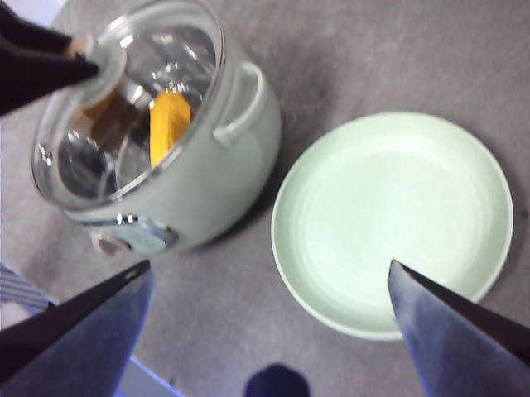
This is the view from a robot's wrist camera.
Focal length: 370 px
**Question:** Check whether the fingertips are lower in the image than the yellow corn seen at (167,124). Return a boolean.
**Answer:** true

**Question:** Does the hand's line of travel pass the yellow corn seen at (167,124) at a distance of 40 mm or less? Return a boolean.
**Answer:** false

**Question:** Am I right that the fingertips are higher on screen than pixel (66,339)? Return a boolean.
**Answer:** true

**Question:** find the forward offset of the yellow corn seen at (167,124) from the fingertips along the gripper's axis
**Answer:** roughly 287 mm

